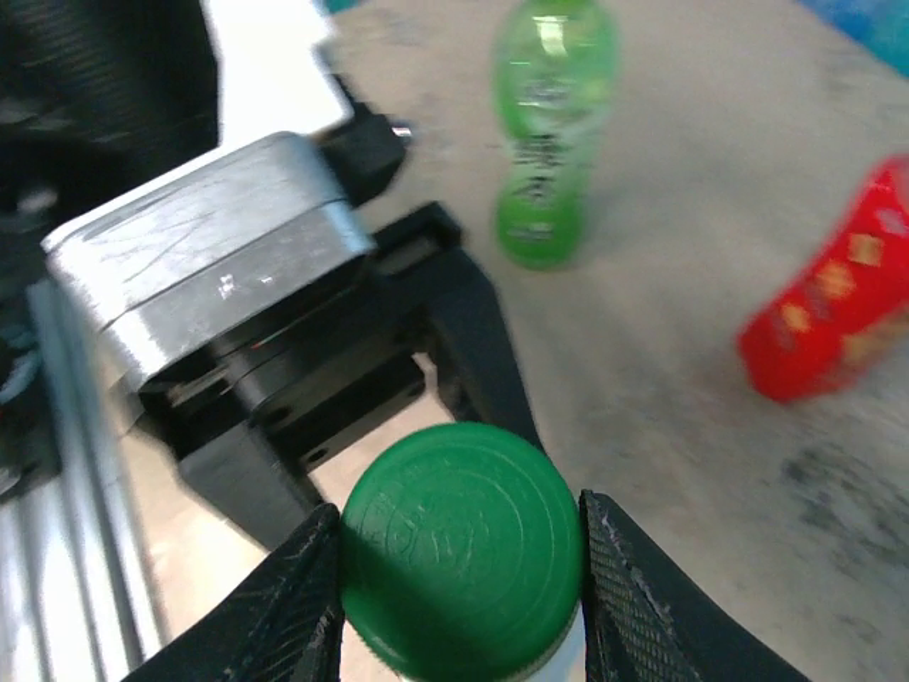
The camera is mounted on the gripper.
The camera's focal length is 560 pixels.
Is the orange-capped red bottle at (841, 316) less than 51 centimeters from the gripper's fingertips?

Yep

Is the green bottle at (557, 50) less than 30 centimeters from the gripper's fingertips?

Yep

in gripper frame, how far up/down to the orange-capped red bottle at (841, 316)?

4.5 centimeters down

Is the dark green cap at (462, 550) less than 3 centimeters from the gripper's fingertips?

Yep

